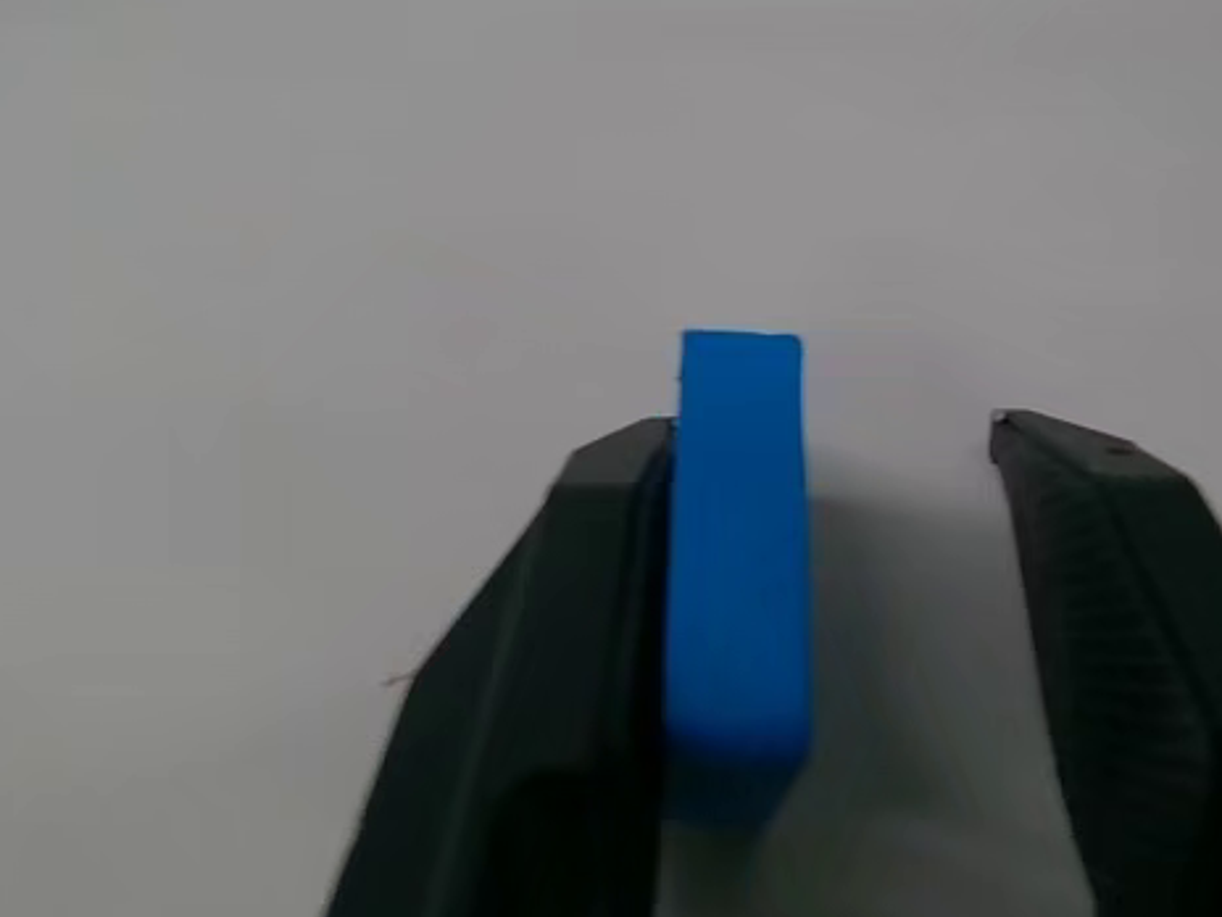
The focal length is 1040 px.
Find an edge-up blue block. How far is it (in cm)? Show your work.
Location: (738, 567)
Opposite edges: (667, 579), (809, 579)
Apparent size = 809 − 667 = 142 px
Actual size ≈ 1.0 cm
Distance = focal length × actual size / apparent size = 1040 × 1.0 / 142 = 7.3 cm
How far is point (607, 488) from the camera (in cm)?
7.5
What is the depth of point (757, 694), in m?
0.069
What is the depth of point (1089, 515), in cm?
7.5
